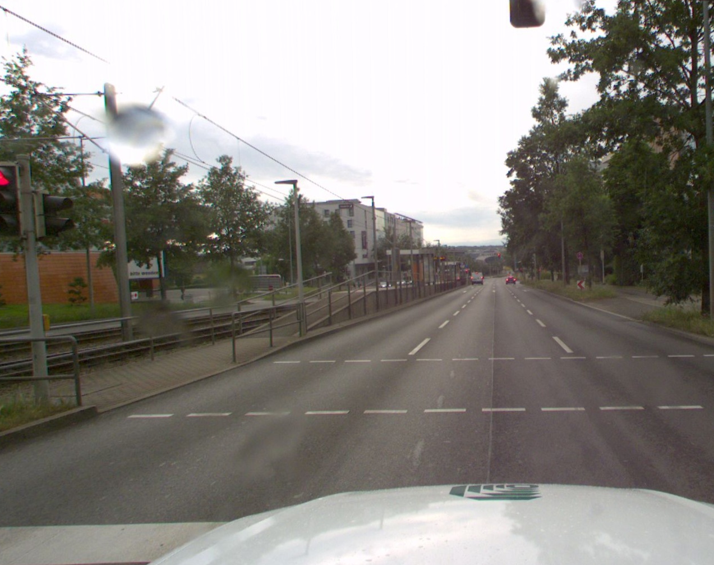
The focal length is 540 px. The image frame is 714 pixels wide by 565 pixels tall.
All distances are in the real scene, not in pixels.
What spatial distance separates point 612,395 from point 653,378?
133cm

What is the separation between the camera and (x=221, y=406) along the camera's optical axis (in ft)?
24.2

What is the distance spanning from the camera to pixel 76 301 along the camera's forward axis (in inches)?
2088

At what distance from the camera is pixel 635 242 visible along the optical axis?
43.2 meters

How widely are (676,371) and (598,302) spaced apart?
71.4ft

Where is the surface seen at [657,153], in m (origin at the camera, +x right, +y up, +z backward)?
(8.33, 3.59, -13.68)

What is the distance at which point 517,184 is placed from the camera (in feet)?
141

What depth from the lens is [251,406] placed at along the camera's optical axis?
24.1ft

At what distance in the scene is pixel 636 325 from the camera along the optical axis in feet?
50.0

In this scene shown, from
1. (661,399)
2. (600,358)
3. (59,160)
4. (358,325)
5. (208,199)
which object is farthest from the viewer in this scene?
(208,199)

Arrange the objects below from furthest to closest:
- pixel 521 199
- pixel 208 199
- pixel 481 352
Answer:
pixel 208 199 > pixel 521 199 > pixel 481 352

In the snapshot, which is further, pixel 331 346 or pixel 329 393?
pixel 331 346

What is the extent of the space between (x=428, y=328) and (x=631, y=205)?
3616 centimetres

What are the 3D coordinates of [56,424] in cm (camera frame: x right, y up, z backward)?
(-311, -151, -687)

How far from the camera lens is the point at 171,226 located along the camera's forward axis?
151 feet

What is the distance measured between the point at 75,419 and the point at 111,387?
2327 mm

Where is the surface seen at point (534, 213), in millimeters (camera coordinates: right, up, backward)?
(14325, 5529, -41833)

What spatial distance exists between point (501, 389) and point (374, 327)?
10748mm

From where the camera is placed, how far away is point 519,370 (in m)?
8.70

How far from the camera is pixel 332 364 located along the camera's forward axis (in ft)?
34.5

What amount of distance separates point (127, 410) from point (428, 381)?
3869 millimetres

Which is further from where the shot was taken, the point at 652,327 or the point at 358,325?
the point at 358,325

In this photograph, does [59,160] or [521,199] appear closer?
[59,160]
